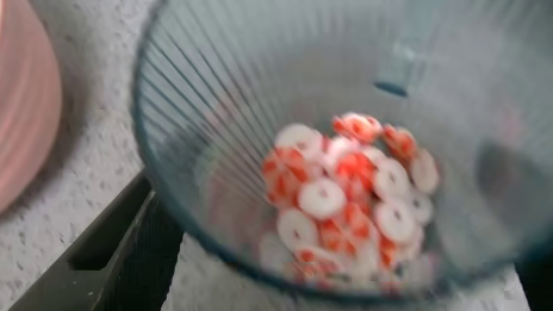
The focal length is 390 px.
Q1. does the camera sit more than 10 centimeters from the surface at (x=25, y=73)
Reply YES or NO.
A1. YES

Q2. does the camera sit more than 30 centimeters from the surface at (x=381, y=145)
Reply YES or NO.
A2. NO

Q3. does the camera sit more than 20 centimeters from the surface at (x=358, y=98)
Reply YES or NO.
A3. NO

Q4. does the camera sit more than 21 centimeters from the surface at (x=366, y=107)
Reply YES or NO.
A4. NO

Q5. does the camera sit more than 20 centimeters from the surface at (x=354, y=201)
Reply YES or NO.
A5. NO

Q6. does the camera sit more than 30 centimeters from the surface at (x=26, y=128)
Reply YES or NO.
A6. NO

